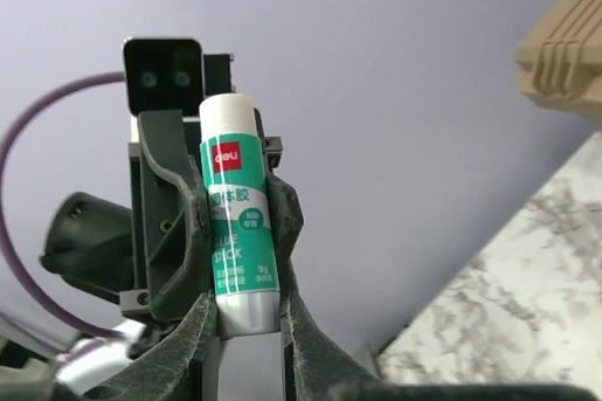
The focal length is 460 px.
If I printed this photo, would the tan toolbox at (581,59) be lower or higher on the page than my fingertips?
Higher.
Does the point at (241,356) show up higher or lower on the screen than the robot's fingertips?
Lower.
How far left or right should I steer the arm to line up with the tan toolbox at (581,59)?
272 millimeters right.
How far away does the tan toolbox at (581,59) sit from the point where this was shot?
391 millimeters.
